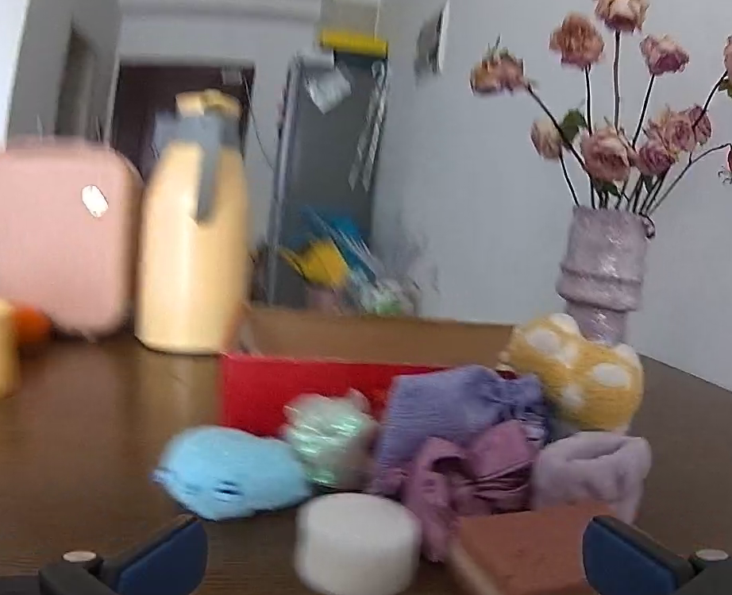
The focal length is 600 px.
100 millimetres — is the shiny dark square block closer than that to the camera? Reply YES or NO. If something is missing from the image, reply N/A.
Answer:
N/A
what is distance between the point at (157, 392) and the white round foam puck at pixel (358, 544)
I need it in mm. A rough figure will do. Say it as you would aloud. If something is missing from the image, reply N/A.
Answer:
three hundred forty-four millimetres
Guess how far the brown layered sponge block is from the lens. I need it in mm. A rough figure will do. Say it as you would aloud. If something is missing from the image, reply N/A.
Answer:
two hundred thirty-nine millimetres
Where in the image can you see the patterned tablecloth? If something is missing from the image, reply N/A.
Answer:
N/A
The point at (236, 569) is how far from the camera (mm)? A rough figure will do. Say it as you would aloud.
Answer:
two hundred seventy-four millimetres
